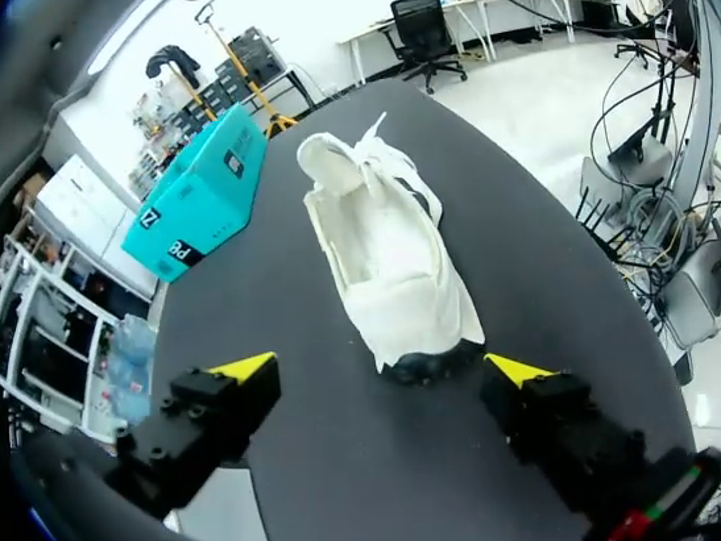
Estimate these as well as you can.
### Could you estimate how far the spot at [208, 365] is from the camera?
around 33.7 cm

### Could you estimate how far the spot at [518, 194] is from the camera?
around 25.8 cm

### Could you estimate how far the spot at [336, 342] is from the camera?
around 26.6 cm

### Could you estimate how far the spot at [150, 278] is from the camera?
around 250.0 cm

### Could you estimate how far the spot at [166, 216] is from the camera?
around 41.2 cm

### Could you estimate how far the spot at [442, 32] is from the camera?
around 168.8 cm

